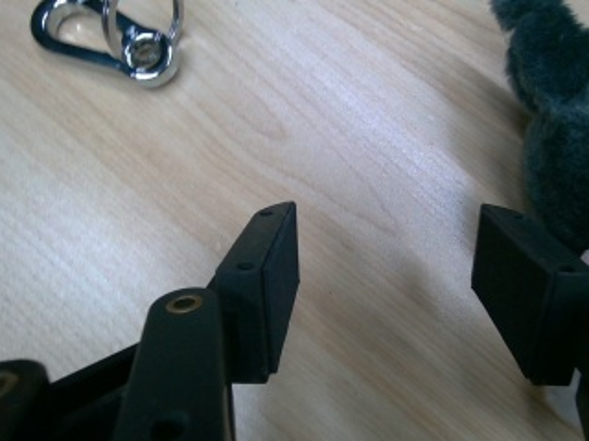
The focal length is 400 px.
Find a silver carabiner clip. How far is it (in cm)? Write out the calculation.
Position in the image: (142, 57)
Edges: (41, 44), (175, 44)
Apparent size = 175 − 41 = 134 px
True size ≈ 4.2 cm
Depth = focal length × true size ÷ apparent size = 400 × 4.2 ÷ 134 = 12.5 cm
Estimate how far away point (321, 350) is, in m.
0.12
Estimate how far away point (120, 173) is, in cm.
12.3
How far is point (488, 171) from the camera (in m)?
0.14
